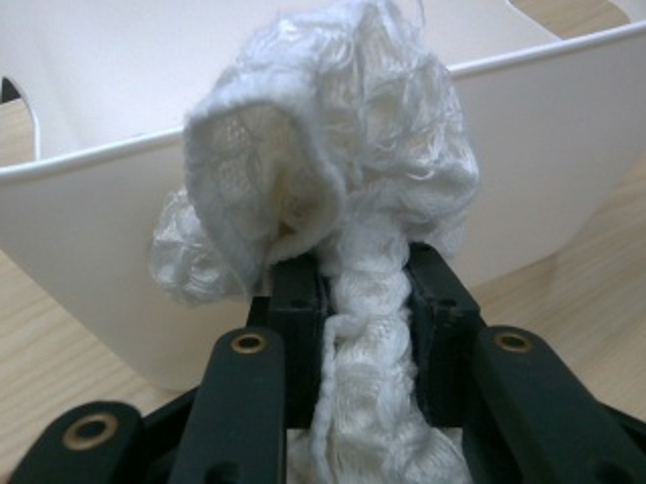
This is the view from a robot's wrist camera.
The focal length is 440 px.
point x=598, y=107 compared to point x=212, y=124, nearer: point x=212, y=124
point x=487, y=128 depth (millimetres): 129
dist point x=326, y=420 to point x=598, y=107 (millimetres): 144
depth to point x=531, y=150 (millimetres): 157
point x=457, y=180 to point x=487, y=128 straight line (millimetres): 50
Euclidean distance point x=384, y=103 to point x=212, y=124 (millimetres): 31
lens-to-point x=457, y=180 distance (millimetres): 89
